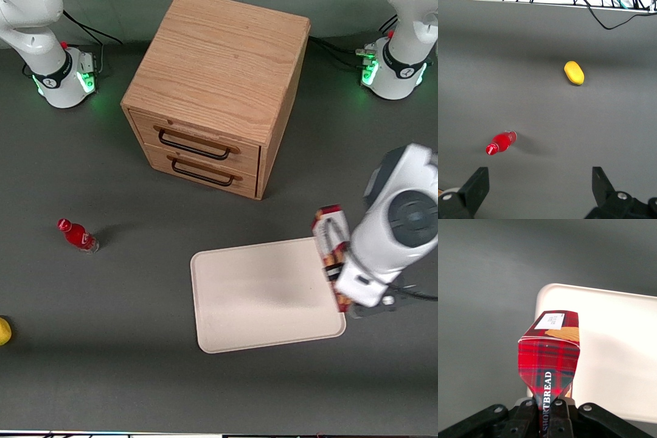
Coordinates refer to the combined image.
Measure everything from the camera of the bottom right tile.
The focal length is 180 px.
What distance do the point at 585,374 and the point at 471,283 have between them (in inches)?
12.03

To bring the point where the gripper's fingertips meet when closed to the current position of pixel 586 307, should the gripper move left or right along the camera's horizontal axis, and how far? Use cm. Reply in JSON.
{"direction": "right", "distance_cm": 8.1}

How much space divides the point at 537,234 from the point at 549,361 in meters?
0.315

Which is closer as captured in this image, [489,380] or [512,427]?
[512,427]

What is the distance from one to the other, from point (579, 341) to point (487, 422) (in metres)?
0.073

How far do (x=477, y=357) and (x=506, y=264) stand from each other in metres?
0.208

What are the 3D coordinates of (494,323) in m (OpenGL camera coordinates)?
(-0.112, 0.010, -0.384)

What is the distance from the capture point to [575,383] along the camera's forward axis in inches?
14.90

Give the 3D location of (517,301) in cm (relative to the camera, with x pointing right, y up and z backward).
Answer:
(-6.1, 5.5, -37.4)

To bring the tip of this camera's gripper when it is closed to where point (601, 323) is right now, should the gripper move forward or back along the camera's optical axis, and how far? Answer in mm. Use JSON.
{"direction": "forward", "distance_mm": 196}

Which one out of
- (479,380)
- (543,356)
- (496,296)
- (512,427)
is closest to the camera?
(512,427)

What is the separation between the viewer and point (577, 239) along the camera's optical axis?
34.6 cm

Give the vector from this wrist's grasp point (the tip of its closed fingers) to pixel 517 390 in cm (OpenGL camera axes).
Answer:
(-6.5, -8.3, -23.3)

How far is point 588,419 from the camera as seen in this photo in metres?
0.099

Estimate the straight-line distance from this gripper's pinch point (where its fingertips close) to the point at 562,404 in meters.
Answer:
0.051

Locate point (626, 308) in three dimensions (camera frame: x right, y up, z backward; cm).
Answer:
(16.1, 4.0, -35.0)

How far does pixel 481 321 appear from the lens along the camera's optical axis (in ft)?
1.266

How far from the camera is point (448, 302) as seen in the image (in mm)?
387

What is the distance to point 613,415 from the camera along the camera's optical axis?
0.323 feet

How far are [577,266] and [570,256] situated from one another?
0.078 ft

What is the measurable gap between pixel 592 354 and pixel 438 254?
37.8 centimetres

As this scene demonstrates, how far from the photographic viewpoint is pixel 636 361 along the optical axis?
1.181 feet

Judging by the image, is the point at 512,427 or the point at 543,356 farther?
the point at 543,356

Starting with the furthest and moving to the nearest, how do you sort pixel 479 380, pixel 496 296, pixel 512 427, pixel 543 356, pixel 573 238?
pixel 479 380
pixel 496 296
pixel 573 238
pixel 543 356
pixel 512 427

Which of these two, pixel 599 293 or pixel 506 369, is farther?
pixel 506 369

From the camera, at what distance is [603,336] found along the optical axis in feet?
1.185

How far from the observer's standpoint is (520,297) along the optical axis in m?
0.372
